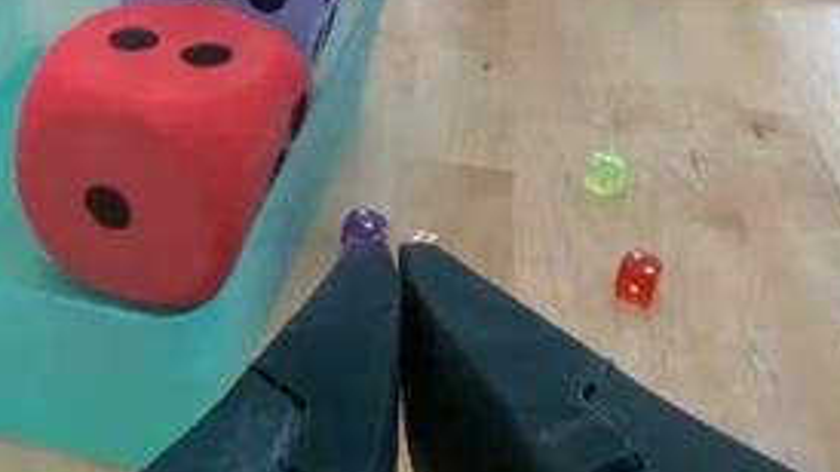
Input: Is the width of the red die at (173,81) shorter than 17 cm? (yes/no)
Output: yes
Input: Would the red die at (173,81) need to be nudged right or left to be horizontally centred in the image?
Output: right
